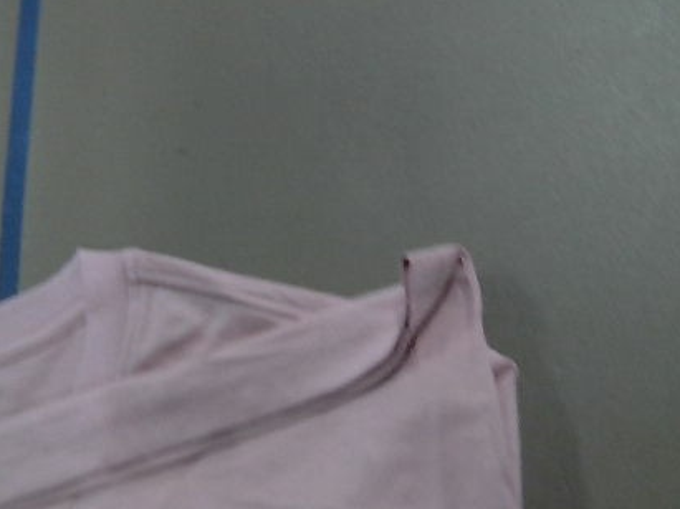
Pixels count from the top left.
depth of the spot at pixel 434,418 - 24 cm.
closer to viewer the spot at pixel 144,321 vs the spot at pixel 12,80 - The spot at pixel 144,321.
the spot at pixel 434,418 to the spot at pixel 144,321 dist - 11 cm.
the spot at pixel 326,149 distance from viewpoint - 28 cm.
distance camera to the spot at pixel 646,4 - 26 cm.
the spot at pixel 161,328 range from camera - 27 cm.
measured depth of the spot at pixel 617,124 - 25 cm.
